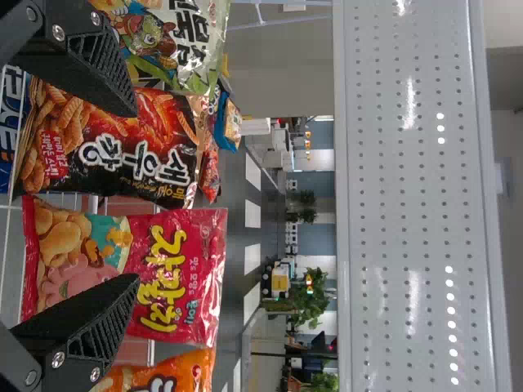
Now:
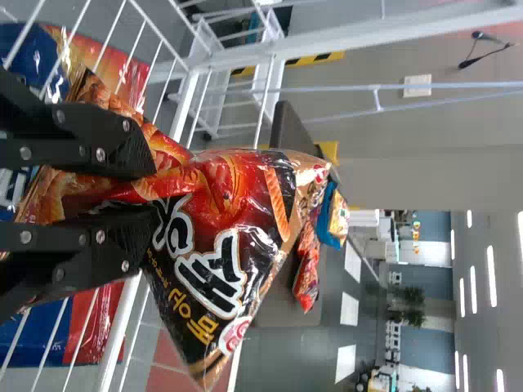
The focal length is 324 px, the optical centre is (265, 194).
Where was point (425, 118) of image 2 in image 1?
[301, 32]
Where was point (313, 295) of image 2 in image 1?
[215, 187]
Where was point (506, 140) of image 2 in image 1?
hidden
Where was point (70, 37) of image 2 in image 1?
out of view
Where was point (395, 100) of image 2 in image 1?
[275, 14]
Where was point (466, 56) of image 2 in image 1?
out of view
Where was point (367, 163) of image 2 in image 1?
[255, 75]
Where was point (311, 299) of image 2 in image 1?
[214, 191]
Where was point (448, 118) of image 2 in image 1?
[318, 32]
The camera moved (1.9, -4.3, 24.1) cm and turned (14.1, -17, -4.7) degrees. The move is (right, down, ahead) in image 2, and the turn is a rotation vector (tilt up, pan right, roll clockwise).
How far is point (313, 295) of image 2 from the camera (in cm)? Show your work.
Match in image 1: (215, 187)
Lens distortion: small
Corrected for the turn = (215, 187) rotated by (-14.1, 17, 4.7) degrees = (310, 268)
Parallax in y = 268 - 295 = -27 px
Pixels from centre = 268 - 194 = 74 px
Depth = (focal length × move down - pixels from centre × move ahead) / parallax = (324 × (-4.3) - 74 × 24.1) / (-27) = (-1393.2 - 1783.4) / (-27) = -3176.6 / (-27) = 117.7 cm
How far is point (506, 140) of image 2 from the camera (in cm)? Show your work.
Match in image 1: hidden, so can't triangulate
Depth by eye ≈ 130.1 cm
